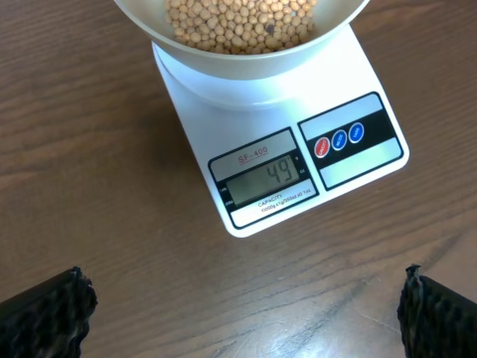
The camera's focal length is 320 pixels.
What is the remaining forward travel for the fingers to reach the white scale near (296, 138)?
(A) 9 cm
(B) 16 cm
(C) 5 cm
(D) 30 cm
B

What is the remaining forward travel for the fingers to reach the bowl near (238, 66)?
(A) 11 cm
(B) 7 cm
A

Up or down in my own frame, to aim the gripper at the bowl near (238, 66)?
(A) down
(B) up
B

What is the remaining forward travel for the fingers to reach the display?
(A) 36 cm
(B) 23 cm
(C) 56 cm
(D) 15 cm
D

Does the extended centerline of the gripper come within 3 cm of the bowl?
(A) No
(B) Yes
A

